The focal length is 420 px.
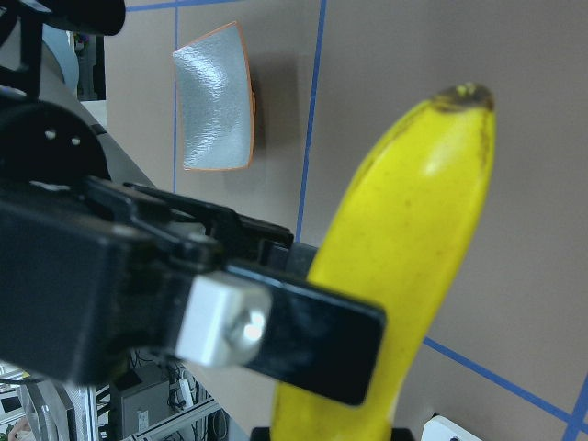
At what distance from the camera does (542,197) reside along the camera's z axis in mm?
394

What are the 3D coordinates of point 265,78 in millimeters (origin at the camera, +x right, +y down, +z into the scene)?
(-44, -218, 658)

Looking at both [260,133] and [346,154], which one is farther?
[260,133]

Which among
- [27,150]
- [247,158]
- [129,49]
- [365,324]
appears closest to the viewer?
[365,324]

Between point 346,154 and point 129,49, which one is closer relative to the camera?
point 346,154

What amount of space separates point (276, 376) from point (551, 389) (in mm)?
424

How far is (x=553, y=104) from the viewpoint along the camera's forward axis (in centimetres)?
37.7

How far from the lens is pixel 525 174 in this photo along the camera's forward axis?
40.2 centimetres

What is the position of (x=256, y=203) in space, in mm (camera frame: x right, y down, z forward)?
(-64, -27, 722)

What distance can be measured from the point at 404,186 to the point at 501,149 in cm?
36.5

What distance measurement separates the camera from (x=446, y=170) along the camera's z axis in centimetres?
9.9

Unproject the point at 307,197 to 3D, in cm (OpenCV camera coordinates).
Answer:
(1.9, -3.3, 62.9)

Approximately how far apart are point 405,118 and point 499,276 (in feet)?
1.26

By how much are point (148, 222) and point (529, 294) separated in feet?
1.34

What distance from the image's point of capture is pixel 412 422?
0.54 meters

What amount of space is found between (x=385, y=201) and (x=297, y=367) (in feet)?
0.15

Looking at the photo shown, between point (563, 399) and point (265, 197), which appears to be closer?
point (563, 399)

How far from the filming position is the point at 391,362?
0.351 ft

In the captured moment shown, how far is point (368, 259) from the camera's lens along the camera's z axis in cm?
10.6

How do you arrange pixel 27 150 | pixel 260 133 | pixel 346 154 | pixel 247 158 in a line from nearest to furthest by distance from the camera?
pixel 27 150
pixel 346 154
pixel 247 158
pixel 260 133

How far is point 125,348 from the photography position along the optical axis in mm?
95

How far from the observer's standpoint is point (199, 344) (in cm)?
9.4

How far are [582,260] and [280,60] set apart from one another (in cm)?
46.3
